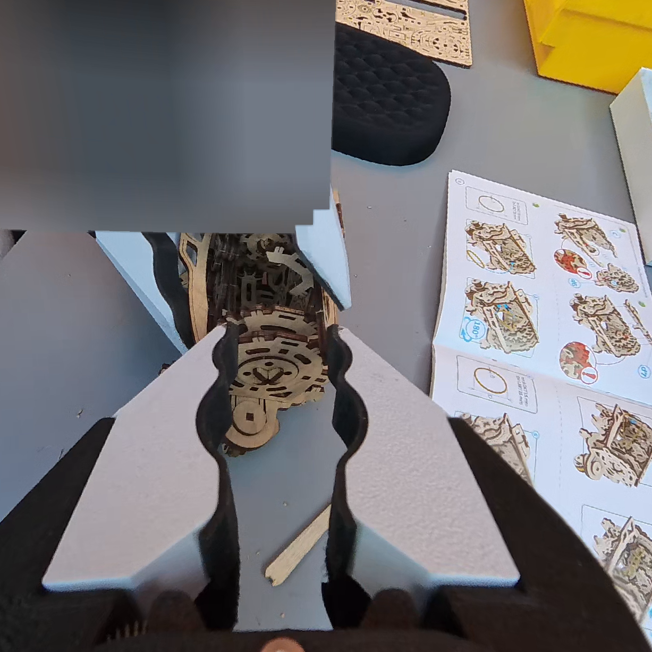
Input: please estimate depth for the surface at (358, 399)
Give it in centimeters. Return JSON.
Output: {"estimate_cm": 10.0}
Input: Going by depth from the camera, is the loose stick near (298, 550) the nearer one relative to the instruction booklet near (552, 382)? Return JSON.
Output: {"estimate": true}
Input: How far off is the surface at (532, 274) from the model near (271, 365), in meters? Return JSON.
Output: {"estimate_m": 0.203}
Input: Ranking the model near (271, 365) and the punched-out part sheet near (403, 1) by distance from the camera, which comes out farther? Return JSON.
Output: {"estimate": "punched-out part sheet"}
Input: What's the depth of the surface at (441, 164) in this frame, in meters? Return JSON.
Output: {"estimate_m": 0.340}
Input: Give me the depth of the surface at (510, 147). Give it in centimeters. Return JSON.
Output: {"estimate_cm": 36.7}
